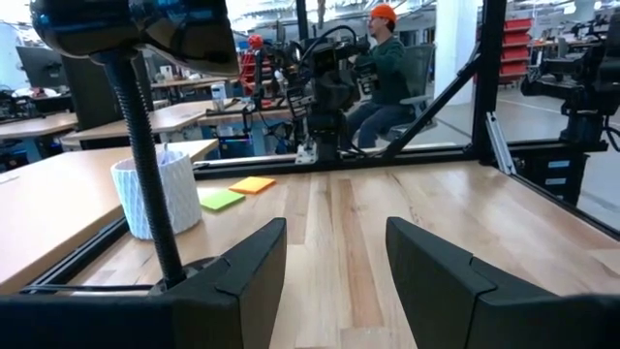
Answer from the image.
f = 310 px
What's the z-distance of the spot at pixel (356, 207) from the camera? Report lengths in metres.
Approximately 0.556 metres

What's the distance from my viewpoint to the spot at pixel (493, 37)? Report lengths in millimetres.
Approximately 646 millimetres

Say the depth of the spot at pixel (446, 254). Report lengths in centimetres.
Approximately 7.6 centimetres

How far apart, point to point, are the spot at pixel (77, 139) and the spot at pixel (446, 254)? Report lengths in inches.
Approximately 102.0 inches

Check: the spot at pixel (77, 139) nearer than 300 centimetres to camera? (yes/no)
Yes

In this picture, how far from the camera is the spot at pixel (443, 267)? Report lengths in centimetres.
Approximately 7.0 centimetres

